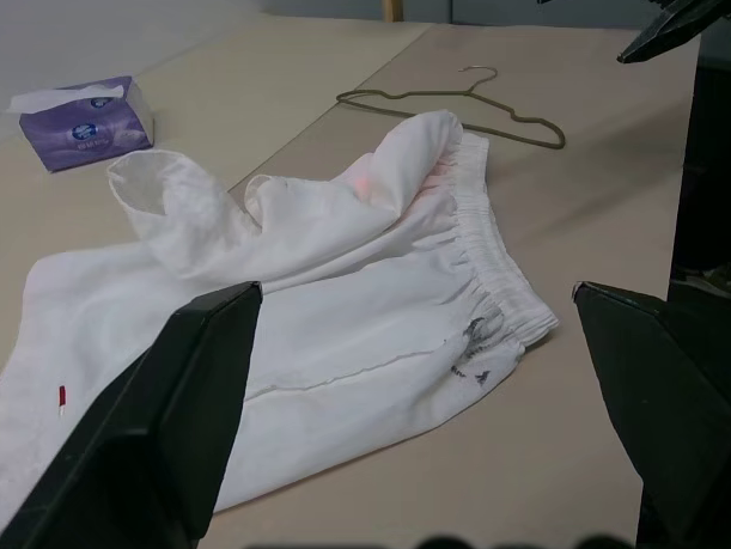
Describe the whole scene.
A white garment with a gathered elastic waistband is spread loosely across a beige tabletop, with some dark marks near the waistband. A hanger and a pack of tissues lie behind it. Dark gripper fingers reach in from the lower left and right.
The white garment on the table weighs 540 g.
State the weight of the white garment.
The white garment weighs 540 g.
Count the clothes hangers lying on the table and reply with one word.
One
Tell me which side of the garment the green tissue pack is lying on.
The tissue pack is purple rather than green, and it lies beyond the garment on the left.
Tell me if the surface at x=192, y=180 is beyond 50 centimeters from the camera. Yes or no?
No.
